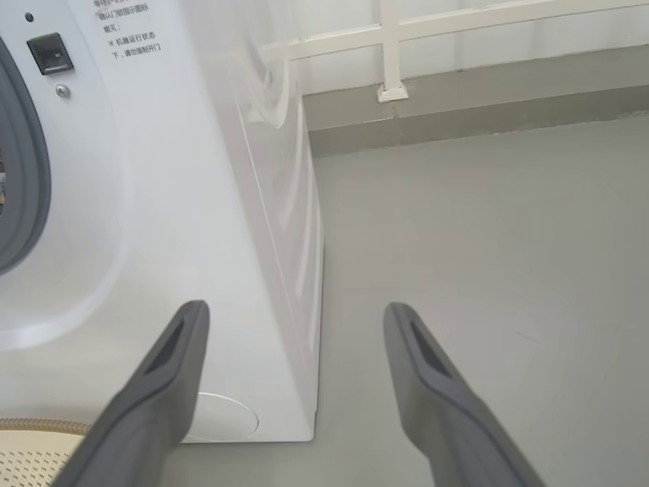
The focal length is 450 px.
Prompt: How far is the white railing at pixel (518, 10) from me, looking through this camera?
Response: 91 cm.

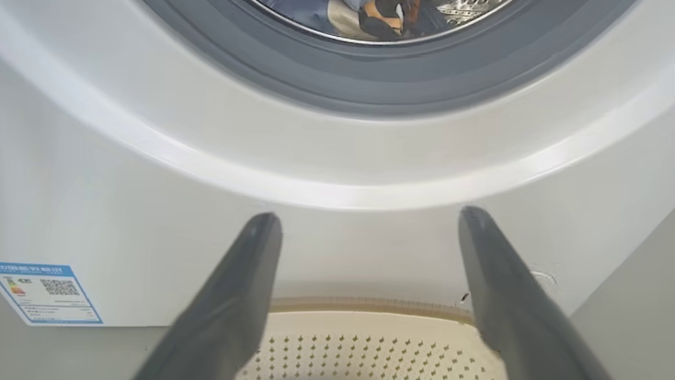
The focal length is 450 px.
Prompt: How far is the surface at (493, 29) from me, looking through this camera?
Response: 30 cm.

